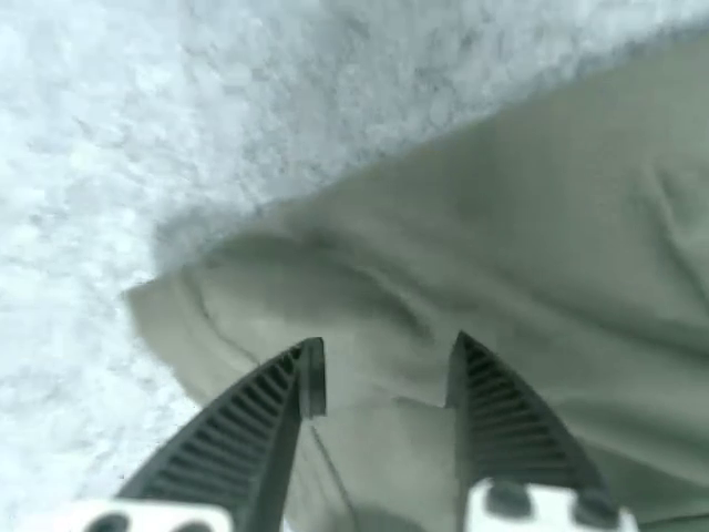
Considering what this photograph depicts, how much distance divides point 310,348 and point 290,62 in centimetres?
8.2

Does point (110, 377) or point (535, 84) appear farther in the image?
point (110, 377)

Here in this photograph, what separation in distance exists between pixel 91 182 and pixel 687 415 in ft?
0.642

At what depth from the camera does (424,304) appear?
16.2 centimetres

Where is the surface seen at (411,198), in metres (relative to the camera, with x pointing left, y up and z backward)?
(-0.018, 0.021, -0.152)

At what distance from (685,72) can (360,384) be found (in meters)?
0.132

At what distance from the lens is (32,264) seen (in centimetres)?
16.7

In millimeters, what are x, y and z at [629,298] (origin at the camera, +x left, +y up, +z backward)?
(-85, -10, -154)

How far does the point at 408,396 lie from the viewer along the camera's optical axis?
0.547 ft

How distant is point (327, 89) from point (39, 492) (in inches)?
7.24

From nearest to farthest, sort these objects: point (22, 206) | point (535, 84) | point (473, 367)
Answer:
point (473, 367), point (535, 84), point (22, 206)

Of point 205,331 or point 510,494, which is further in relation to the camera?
point 205,331

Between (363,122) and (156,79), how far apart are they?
0.206 feet

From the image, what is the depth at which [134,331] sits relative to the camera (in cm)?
17.1

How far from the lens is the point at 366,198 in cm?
15.3

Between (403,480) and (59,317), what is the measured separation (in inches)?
5.19

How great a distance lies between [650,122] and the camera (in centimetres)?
14.1

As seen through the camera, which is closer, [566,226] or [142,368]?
[566,226]

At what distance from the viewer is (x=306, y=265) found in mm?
160

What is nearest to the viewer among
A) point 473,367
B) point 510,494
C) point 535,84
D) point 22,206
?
point 510,494

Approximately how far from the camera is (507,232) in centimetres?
15.3

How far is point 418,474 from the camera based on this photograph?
175mm

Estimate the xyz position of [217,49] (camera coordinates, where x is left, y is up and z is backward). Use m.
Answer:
(0.039, 0.063, -0.145)
